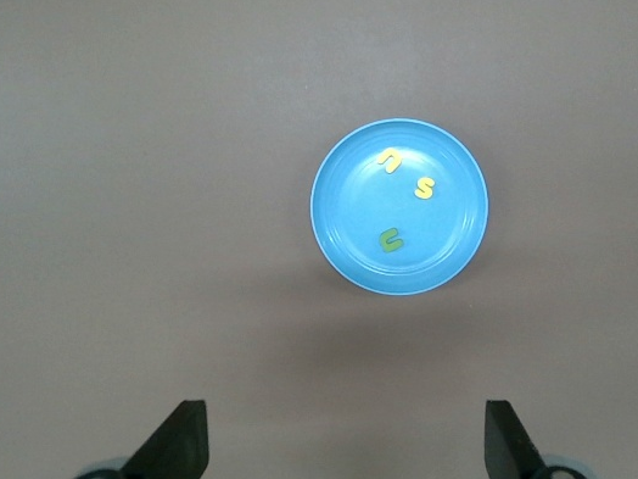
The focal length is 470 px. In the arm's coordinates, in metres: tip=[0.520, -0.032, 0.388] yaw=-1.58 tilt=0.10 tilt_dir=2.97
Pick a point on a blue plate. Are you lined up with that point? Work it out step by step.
Blue plate: pixel (399, 193)
Going straight down, the gripper lands at: (373, 224)
Error right in the picture ≈ 0.031 m
Error up in the picture ≈ 0.035 m
Picture right, in the arm's axes = (cos(yaw), sin(yaw)) = (cos(-1.58), sin(-1.58)) = (-0.009, -1.000)
Picture up, in the arm's axes = (-sin(yaw), cos(yaw)) = (1.000, -0.009)
Move = error right * picture right + error up * picture up = 0.031 * (-0.009, -1.000) + 0.035 * (1.000, -0.009) = (0.035, -0.031) m
Goal = tip + move = (0.520, -0.032) + (0.035, -0.031) = (0.555, -0.063) m
Distance to move = sqrt(0.035^2 + (-0.031)^2) = 0.047 m
Lined up (within 0.02 m)? 0.047 >= 0.02, so no
